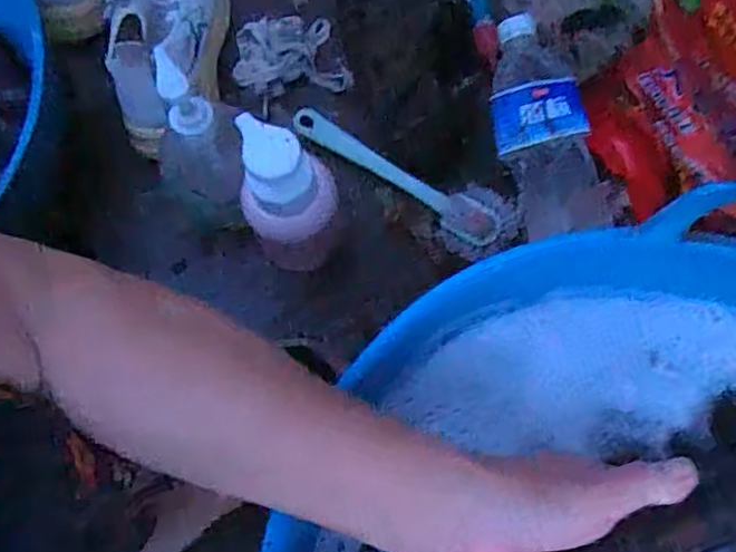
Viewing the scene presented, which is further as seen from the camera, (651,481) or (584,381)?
(584,381)

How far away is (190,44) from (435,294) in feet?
1.16

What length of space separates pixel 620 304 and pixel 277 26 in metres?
0.38

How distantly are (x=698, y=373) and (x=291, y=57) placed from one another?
0.41 meters

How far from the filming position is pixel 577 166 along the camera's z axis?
52.9cm

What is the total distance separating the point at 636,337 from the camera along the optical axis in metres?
0.40

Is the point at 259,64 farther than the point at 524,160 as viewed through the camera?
Yes

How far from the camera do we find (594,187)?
53.6 centimetres

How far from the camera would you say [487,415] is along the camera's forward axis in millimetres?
395

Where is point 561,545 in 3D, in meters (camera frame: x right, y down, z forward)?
(0.082, 0.113, 0.282)

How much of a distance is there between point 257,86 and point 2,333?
0.41 m

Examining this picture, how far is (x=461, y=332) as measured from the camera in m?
0.40

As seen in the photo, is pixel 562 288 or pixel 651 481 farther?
pixel 562 288

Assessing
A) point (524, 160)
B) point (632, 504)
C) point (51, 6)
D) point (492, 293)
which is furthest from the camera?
point (51, 6)

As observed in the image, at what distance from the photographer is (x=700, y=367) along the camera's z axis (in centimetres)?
39.1

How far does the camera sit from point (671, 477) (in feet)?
0.97

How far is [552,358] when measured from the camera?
1.317 ft

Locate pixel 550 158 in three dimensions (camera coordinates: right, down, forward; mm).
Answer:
(147, -94, 527)

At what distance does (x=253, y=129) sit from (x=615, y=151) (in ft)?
0.98

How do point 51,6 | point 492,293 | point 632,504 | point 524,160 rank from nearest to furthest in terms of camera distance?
point 632,504
point 492,293
point 524,160
point 51,6

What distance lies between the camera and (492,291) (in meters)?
0.38

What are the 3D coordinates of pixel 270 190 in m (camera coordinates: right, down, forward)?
(-0.062, -0.055, 0.427)

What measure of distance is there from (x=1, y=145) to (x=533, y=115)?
1.350ft
